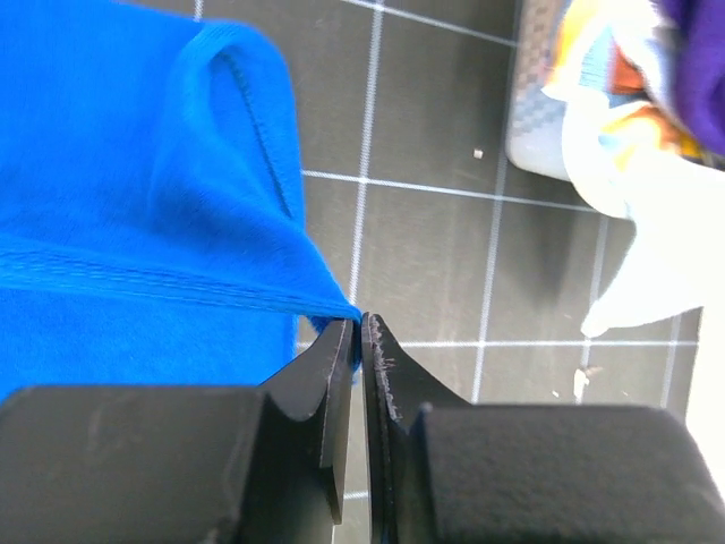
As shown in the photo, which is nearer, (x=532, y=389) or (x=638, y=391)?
(x=532, y=389)

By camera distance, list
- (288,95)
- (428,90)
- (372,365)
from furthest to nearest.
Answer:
(428,90), (288,95), (372,365)

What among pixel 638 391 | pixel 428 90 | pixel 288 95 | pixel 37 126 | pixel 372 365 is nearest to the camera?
pixel 372 365

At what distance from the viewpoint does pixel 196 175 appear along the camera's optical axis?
0.749ft

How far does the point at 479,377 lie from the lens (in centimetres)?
33.4

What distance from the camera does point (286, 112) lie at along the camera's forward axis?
0.850 ft

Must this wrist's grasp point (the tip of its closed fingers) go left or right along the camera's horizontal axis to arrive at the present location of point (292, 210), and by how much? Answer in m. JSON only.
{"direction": "left", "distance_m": 0.039}

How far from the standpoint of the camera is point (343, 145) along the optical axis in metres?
0.278

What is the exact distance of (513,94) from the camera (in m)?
0.308

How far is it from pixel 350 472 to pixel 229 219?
194 millimetres

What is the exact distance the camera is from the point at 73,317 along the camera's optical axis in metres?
0.237

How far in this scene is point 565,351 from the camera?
0.360 m

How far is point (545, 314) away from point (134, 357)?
291 mm

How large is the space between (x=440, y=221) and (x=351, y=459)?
176 mm

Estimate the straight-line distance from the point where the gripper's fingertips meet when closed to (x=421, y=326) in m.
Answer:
0.170

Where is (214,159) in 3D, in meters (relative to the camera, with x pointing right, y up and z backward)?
(-0.079, 0.059, -0.233)

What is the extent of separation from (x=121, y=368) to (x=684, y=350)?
465 mm

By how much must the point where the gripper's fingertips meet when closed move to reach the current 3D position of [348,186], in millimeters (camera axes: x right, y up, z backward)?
(-7, 72, -133)

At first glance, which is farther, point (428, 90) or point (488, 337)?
point (488, 337)

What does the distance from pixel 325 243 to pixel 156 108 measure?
120 mm

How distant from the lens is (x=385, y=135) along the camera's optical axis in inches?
11.29

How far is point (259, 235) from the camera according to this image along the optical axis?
22.3cm

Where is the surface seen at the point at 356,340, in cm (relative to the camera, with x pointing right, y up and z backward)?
(-0.2, -2.1, -13.5)

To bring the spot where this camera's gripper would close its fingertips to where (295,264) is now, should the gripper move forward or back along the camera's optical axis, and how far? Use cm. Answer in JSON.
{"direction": "forward", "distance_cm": 6.5}

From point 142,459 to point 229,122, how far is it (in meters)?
0.247

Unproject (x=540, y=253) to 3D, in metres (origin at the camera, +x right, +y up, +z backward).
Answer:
(0.136, 0.014, -0.340)

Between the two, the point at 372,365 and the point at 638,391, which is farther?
the point at 638,391
